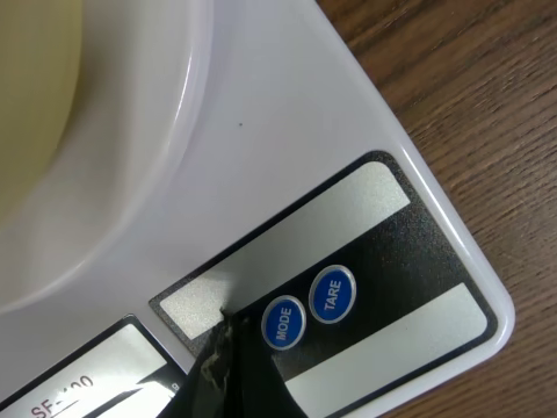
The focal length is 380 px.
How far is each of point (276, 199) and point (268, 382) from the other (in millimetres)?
40

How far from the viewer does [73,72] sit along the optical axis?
0.247 ft

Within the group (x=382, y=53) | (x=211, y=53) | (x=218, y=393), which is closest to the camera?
(x=218, y=393)

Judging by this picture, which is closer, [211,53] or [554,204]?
[211,53]

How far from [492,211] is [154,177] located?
0.293 feet

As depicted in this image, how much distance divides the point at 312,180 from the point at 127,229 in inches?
1.76

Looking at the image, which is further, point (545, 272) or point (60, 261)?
point (545, 272)

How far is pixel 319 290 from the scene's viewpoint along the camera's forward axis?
92 mm

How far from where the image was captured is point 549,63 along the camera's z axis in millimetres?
101

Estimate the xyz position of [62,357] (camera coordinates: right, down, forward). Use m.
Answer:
(-0.059, 0.041, 0.098)

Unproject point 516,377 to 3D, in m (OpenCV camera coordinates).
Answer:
(0.068, 0.048, 0.113)

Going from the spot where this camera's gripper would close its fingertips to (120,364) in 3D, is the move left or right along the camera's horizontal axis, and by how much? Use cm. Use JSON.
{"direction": "left", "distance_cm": 3.3}

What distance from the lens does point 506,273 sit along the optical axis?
0.109 meters

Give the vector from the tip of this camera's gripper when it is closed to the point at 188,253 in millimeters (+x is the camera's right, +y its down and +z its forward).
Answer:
(-12, -23, -4)

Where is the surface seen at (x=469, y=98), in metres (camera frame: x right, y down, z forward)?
(0.050, -0.029, 0.104)

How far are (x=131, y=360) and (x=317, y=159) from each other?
0.071 meters

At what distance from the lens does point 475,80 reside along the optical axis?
0.103m

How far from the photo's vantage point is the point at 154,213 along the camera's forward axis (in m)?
0.088

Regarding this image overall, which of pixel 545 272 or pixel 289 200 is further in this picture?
pixel 545 272

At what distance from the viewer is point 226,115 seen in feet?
0.276

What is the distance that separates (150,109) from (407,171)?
5.7 centimetres

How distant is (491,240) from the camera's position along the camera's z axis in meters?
0.108

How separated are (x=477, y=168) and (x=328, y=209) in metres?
0.047

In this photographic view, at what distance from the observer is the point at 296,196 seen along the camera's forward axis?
0.287 ft

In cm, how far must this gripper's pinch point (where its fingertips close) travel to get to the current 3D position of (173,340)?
1.7

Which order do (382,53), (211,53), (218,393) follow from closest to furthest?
1. (218,393)
2. (211,53)
3. (382,53)

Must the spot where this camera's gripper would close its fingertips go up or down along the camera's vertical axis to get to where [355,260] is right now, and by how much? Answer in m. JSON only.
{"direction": "up", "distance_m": 0.022}
